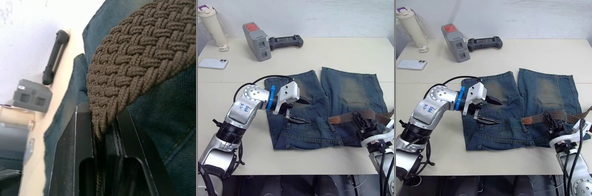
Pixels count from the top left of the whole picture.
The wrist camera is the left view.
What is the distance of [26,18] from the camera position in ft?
1.994

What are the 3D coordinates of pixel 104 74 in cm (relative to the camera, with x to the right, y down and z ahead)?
(0.3, -1.0, 7.2)

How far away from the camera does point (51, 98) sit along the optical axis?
596 millimetres

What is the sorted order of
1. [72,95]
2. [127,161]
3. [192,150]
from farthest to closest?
[72,95] > [192,150] > [127,161]

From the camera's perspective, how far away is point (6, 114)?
2.526 feet

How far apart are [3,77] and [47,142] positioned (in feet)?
1.528

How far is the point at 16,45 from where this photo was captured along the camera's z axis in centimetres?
66.4

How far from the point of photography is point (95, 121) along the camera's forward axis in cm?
6.7

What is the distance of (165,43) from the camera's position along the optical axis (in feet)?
0.208

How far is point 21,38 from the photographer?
65.2cm

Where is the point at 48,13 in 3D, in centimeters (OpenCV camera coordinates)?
(-18.4, -31.7, 60.9)

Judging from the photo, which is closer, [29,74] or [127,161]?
[127,161]

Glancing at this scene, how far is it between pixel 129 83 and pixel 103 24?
273mm

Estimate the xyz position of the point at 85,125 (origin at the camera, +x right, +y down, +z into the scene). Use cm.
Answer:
(-0.5, 1.1, 6.6)

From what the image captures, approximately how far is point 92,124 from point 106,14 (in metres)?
0.295

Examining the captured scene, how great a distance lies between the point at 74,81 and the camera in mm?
377

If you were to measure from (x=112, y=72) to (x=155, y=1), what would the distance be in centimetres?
3.5

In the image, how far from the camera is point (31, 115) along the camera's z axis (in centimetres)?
81.8

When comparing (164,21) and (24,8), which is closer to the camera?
(164,21)

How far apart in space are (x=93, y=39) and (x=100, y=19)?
0.129 feet

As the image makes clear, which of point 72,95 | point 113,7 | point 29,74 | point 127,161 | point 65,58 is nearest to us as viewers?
point 127,161

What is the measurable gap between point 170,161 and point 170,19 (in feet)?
0.288

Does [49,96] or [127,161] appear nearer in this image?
[127,161]
